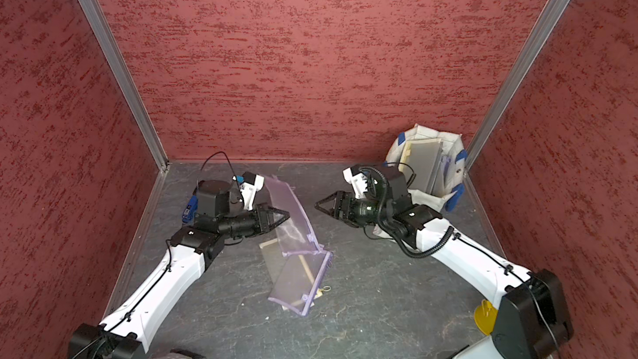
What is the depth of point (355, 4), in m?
0.82
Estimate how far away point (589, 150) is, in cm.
73.8
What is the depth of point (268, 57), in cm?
93.4
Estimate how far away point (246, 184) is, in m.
0.72
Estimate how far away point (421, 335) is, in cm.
83.7
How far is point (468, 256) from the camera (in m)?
0.52
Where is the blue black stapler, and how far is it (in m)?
(191, 210), 1.046 m
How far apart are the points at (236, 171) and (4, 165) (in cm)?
68.6
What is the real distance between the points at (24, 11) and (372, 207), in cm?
82.7
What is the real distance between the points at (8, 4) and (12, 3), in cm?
1.1
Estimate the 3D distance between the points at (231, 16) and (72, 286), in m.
0.80
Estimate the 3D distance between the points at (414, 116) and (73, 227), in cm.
106.7
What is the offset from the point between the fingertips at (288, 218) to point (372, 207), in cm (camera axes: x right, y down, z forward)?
19.2, -2.8, -5.1
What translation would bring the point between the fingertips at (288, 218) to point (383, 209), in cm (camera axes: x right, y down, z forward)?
20.1, -2.6, -11.3
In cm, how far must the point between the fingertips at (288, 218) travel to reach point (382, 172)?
25.9
